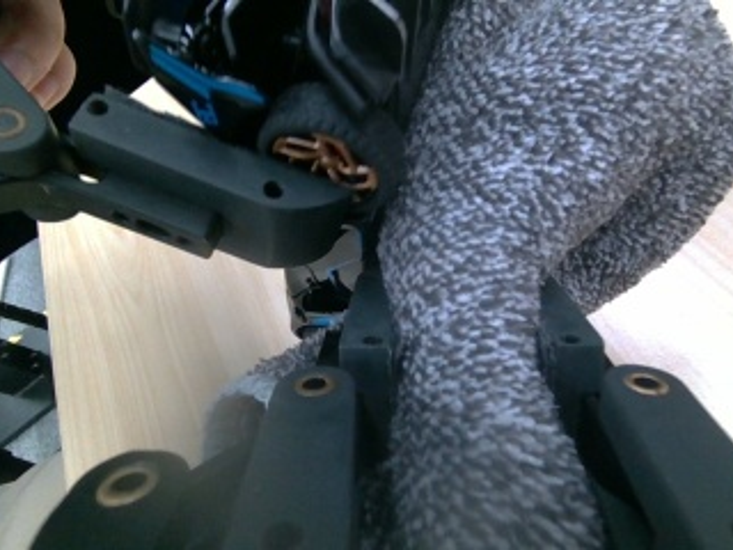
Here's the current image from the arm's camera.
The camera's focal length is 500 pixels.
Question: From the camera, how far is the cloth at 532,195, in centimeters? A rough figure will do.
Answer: 8 cm.

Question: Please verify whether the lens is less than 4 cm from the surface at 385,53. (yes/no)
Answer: No.

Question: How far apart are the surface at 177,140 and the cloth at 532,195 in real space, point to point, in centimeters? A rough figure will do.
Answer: 5 cm.

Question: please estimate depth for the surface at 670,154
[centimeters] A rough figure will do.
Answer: 9 cm.

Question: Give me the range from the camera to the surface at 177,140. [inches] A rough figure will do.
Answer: 3 in.

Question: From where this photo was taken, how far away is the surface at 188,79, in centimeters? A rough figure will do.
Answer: 9 cm.

